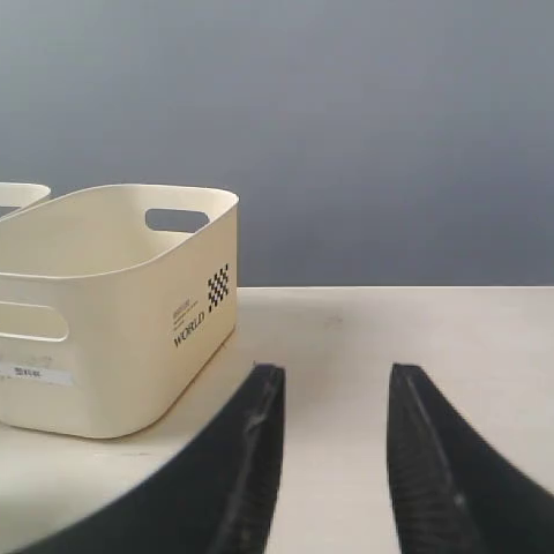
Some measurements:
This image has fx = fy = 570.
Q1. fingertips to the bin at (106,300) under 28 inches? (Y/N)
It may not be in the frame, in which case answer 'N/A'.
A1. Y

